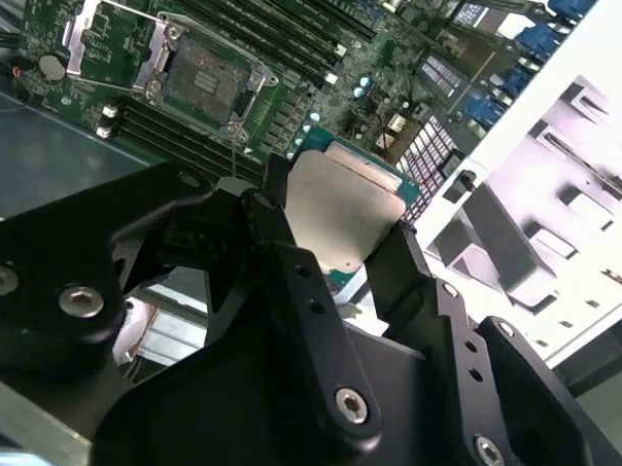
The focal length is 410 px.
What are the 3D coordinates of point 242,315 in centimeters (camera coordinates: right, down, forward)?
(-1.6, 1.9, 9.5)

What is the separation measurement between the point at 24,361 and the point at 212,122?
32.1 centimetres

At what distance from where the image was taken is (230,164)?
14.71 inches

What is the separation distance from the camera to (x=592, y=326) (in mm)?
502

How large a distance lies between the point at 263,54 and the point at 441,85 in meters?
0.144

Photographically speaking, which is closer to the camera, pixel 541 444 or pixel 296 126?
pixel 541 444

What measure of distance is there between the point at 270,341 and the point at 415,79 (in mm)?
305

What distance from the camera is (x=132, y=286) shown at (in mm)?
96

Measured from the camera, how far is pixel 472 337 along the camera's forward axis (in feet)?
0.328

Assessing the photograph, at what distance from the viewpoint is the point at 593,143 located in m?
0.368

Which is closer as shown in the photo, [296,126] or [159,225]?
[159,225]

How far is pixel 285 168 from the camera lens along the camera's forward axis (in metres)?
0.142

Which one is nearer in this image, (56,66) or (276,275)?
(276,275)

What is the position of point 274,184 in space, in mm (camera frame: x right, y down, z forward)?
(-12, -16, 131)

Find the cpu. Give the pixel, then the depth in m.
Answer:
(341, 214), 0.149 m

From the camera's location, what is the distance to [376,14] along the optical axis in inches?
12.02

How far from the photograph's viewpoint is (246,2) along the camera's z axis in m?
0.301

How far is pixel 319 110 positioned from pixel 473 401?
11.89 inches
